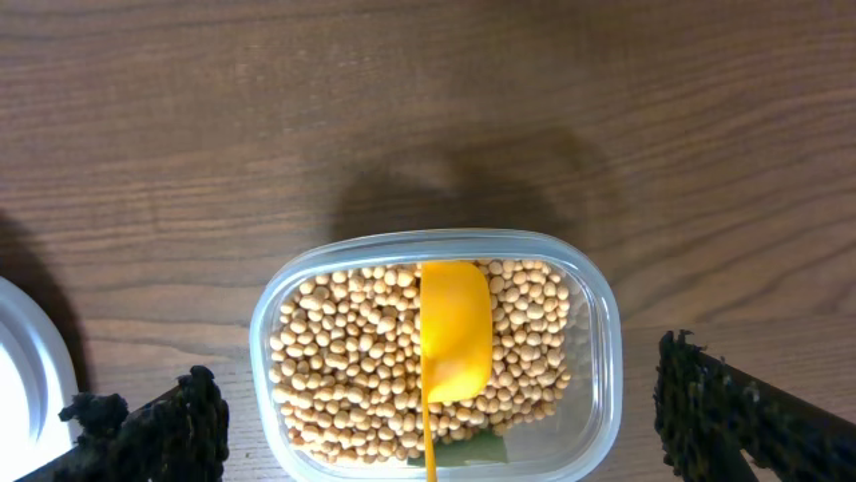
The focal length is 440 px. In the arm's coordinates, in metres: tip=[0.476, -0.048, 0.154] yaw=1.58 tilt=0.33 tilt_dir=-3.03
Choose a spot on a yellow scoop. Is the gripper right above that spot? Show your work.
Yellow scoop: at (455, 328)
Spot straight below the gripper: (433, 294)
Error right in the image ≈ 0.010 m
Error up in the image ≈ -0.015 m
Image right, in the arm's axes = (cos(yaw), sin(yaw)) = (cos(1.58), sin(1.58)) = (-0.009, 1.000)
Image up, in the arm's axes = (-sin(yaw), cos(yaw)) = (-1.000, -0.009)
Move = error right × image right + error up × image up = 0.010 × (-0.009, 1.000) + (-0.015) × (-1.000, -0.009) = (0.015, 0.010) m
Goal = tip + move = (0.476, -0.048) + (0.015, 0.010) = (0.491, -0.038) m
Length of the move = √(0.015² + 0.010²) = 0.018 m
Lined up (within 0.02 m)? 0.018 < 0.02, so yes
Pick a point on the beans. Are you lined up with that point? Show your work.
Beans: at (347, 350)
Spot straight below the gripper: (433, 294)
Error right in the image ≈ -0.039 m
Error up in the image ≈ -0.028 m
Image right, in the arm's axes = (cos(yaw), sin(yaw)) = (cos(1.58), sin(1.58)) = (-0.009, 1.000)
Image up, in the arm's axes = (-sin(yaw), cos(yaw)) = (-1.000, -0.009)
Move = error right × image right + error up × image up = -0.039 × (-0.009, 1.000) + (-0.028) × (-1.000, -0.009) = (0.028, -0.039) m
Goal = tip + move = (0.476, -0.048) + (0.028, -0.039) = (0.504, -0.087) m
Length of the move = √(0.028² + (-0.039)²) = 0.048 m
Lined up (within 0.02 m)? 0.048 ≥ 0.02, so no
